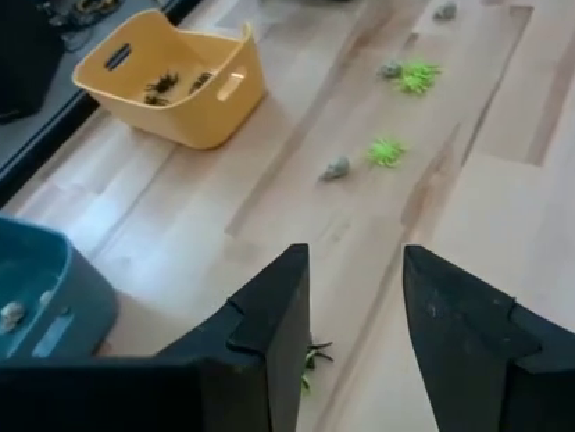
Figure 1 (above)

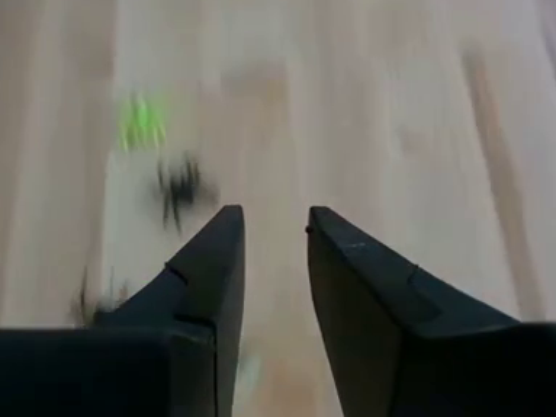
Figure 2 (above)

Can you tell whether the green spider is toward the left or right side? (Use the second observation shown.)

left

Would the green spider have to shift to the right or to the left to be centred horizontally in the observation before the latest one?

left

